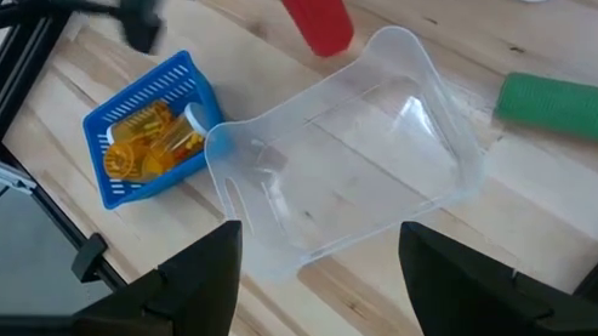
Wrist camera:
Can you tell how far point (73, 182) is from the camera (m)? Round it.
0.50m or so.

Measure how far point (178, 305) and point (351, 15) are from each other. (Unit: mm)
About 383mm.

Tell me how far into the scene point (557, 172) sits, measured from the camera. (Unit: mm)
I'd estimate 318mm.

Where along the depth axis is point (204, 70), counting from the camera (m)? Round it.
About 0.45m from the camera.

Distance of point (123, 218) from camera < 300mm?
nope

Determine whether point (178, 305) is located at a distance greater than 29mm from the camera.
yep

